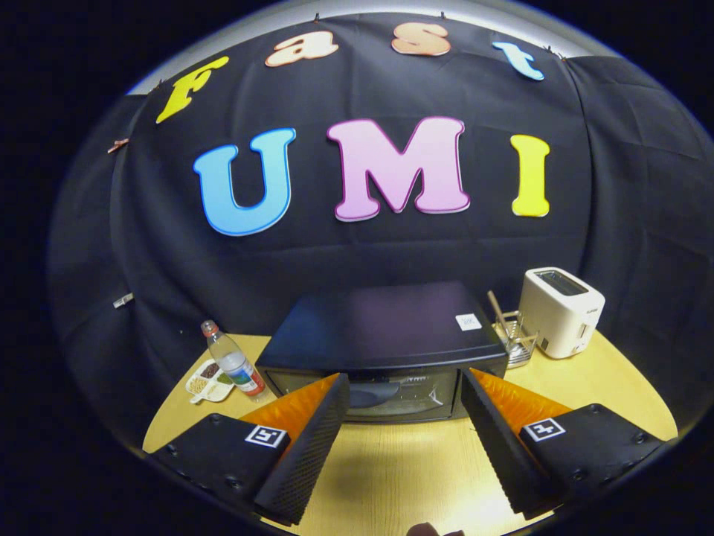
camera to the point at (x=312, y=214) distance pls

Somewhere near 26.1 inches.

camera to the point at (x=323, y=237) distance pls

Somewhere near 26.9 inches.

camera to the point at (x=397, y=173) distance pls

Somewhere near 24.2 inches.

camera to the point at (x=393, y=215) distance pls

Somewhere near 25.9 inches.

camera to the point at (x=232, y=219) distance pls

Somewhere near 26.3 inches.

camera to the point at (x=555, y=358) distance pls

Somewhere near 14.1 inches.

